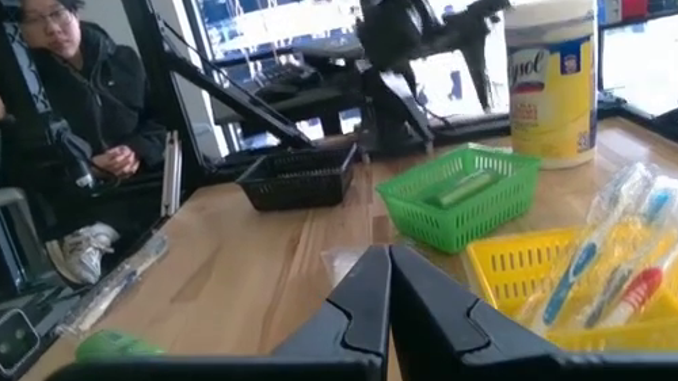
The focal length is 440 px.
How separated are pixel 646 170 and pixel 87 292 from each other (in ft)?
1.82

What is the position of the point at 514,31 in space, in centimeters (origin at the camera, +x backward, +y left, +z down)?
(-52.0, -21.1, -19.0)

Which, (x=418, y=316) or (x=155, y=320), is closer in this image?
(x=418, y=316)

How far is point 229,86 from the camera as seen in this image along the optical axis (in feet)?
2.47

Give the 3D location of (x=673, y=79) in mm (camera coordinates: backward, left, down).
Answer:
(-3032, -2375, -791)

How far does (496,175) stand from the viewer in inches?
19.52

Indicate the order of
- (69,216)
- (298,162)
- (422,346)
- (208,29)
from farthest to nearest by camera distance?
(208,29), (69,216), (298,162), (422,346)

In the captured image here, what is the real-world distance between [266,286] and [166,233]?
24.8cm

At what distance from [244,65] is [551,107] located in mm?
3256

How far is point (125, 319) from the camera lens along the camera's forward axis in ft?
1.46

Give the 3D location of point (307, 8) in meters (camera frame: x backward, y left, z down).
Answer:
(-3.275, 0.234, -1.352)

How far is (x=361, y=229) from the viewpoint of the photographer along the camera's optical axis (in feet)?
1.71

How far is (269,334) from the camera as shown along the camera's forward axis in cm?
37.9

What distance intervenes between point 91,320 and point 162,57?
42.7cm

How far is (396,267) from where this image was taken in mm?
90

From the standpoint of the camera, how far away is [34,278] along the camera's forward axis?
8.046 ft

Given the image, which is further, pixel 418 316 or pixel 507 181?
pixel 507 181

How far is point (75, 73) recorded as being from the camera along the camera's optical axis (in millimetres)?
1401

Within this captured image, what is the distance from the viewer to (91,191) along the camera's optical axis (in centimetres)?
83.5

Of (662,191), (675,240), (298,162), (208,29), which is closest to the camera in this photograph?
(675,240)

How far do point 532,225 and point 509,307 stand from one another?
0.14m

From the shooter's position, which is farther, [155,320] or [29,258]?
[29,258]

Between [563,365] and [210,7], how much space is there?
372.9 cm
